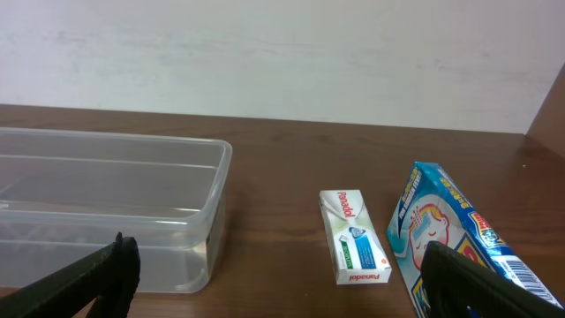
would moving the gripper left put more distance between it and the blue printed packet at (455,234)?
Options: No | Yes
Yes
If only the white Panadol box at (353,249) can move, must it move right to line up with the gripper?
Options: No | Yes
No
